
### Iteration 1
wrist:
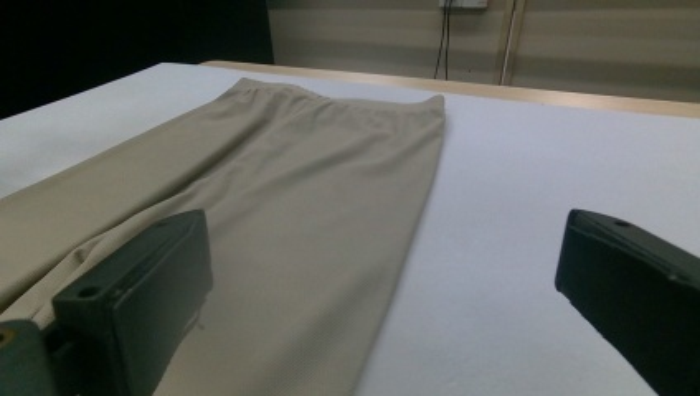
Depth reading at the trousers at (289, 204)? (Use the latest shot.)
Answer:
The camera sees the trousers at (289, 204) at a depth of 257 mm.

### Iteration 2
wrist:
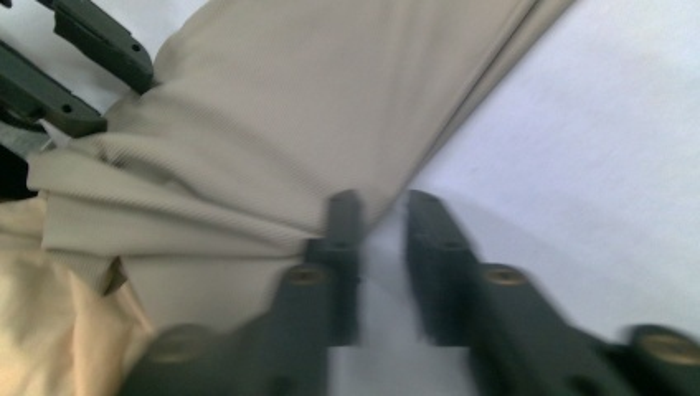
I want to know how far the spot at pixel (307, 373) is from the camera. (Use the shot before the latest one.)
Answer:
The estimated depth of the spot at pixel (307, 373) from the camera is 157 mm.
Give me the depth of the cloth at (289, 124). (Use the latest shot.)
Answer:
The camera sees the cloth at (289, 124) at a depth of 121 mm.
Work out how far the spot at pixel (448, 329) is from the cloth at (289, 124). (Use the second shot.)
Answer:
Taking depth into account, the spot at pixel (448, 329) and the cloth at (289, 124) are 81 mm apart.
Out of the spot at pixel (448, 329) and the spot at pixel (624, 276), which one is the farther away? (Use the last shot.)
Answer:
Of the spot at pixel (448, 329) and the spot at pixel (624, 276), the more distant from the viewpoint is the spot at pixel (624, 276).
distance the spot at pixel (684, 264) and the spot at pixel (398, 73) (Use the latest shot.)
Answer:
The spot at pixel (398, 73) lies at a distance from the spot at pixel (684, 264) of about 97 mm.
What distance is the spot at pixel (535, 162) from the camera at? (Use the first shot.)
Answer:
The range from the camera to the spot at pixel (535, 162) is 278 mm.
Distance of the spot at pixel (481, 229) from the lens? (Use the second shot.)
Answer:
The range from the camera to the spot at pixel (481, 229) is 112 mm.
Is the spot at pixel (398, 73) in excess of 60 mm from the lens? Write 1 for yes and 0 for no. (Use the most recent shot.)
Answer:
1
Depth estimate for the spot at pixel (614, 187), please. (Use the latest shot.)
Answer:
The spot at pixel (614, 187) has a depth from the camera of 107 mm.
